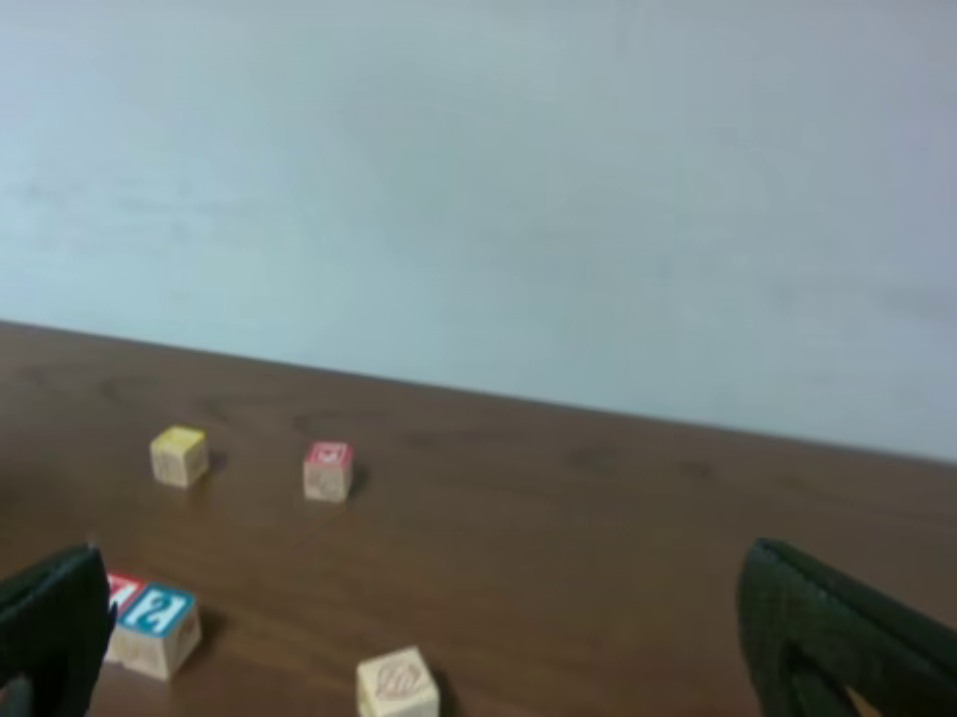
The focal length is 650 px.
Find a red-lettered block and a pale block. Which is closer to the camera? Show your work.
Red-lettered block: pixel (327, 461), depth ≈ 46.0 cm
Pale block: pixel (389, 688), depth ≈ 29.5 cm
Comparison: 29.5 < 46.0
Closer to the camera: pale block
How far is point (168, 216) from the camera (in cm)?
67.5
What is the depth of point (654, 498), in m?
0.48
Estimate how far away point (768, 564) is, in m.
0.09
